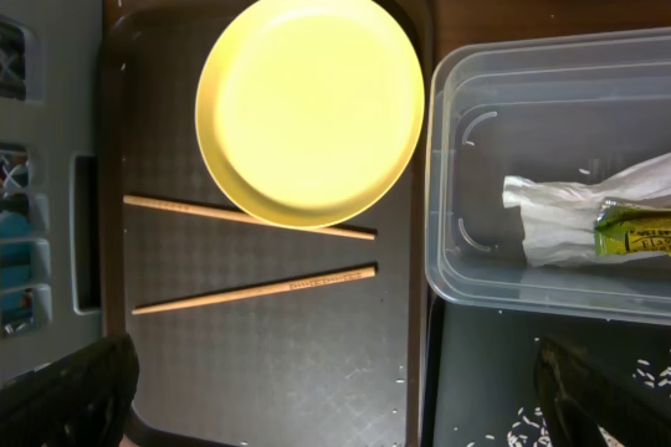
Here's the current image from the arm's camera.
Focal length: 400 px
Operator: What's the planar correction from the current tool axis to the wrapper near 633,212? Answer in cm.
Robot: right 18.6 centimetres; down 2.6 centimetres
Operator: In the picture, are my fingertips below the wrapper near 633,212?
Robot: yes
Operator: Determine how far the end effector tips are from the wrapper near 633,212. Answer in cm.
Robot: ~24.4 centimetres
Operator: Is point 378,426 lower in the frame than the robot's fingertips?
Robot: yes
